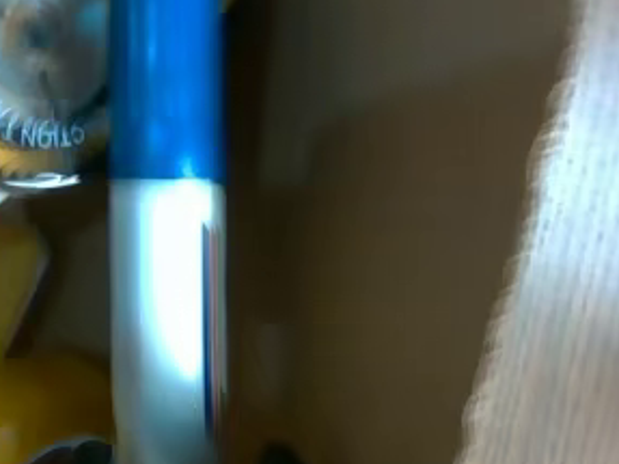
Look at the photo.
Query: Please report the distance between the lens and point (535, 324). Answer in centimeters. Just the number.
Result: 22.5
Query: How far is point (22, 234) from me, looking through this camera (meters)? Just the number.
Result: 0.132
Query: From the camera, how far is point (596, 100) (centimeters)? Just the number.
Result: 22.1
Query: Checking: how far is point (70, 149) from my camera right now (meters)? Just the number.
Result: 0.100
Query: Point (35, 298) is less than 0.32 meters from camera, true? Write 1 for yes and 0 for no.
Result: 1
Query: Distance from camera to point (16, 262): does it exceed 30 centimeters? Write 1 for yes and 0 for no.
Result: 0
